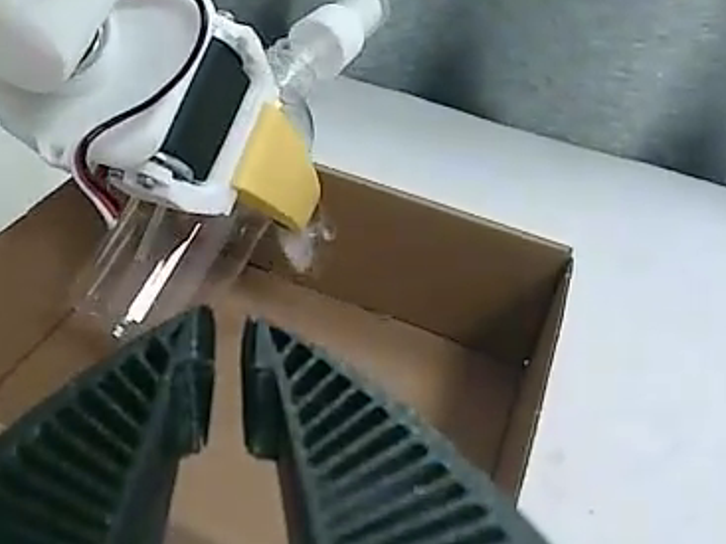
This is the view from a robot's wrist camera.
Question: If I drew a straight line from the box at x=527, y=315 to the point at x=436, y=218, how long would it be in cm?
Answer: Around 4.7 centimeters.

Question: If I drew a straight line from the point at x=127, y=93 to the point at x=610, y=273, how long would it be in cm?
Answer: Around 26.3 centimeters.

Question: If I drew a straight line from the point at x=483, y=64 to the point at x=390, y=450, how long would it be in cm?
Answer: Around 39.4 centimeters.

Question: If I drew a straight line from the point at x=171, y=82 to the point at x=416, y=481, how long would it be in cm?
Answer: Around 13.6 centimeters.

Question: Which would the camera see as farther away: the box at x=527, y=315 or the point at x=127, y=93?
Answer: The box at x=527, y=315.

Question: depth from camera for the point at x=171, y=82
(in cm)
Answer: Around 20.4 centimeters.

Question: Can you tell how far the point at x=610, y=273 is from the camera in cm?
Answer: Around 40.5 centimeters.

